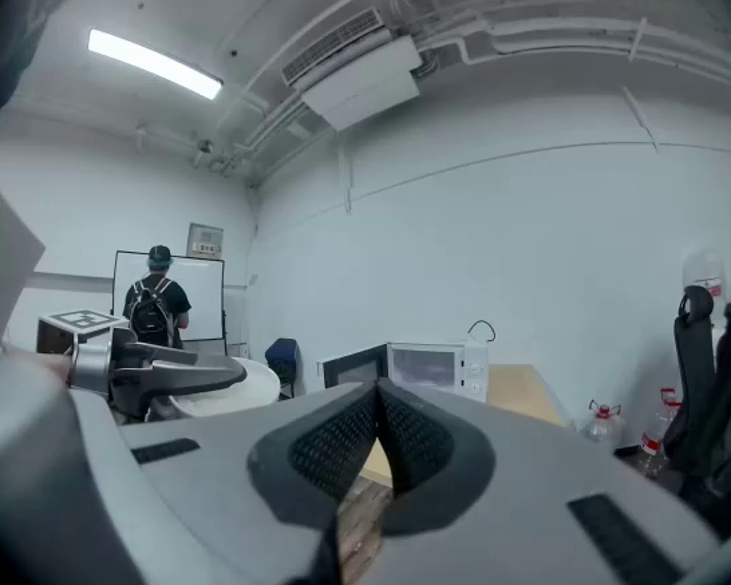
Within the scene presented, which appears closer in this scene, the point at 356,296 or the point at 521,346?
the point at 521,346

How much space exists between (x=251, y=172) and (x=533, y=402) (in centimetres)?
347.1

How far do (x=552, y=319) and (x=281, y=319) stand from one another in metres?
2.323

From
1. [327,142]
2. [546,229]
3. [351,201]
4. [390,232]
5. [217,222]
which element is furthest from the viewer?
[217,222]

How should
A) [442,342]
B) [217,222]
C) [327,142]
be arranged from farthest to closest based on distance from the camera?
[217,222]
[327,142]
[442,342]

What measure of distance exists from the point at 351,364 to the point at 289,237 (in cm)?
183.0

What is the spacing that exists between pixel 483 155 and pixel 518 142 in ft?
0.877

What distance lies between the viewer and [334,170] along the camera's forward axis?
5.914 ft

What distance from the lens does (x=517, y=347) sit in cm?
97.6

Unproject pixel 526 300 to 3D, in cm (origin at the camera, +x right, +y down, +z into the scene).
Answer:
(91.7, 6.0, 95.4)

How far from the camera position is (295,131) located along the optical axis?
5.845ft

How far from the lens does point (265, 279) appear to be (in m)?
2.340

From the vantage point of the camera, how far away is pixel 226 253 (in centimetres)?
227.6

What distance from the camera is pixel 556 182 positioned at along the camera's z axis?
815 millimetres

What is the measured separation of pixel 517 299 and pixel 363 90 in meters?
1.830

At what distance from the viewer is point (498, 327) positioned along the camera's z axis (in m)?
1.042

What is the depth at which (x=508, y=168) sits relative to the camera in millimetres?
980

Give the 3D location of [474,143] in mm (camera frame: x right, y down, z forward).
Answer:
(759, -1046, 1089)

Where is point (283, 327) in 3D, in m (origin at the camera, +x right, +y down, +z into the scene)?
(-0.889, 0.380, 2.116)

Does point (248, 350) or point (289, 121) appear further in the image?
point (248, 350)

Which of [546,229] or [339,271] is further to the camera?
[339,271]

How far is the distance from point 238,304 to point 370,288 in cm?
185.5

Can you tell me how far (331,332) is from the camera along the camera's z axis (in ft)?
5.683
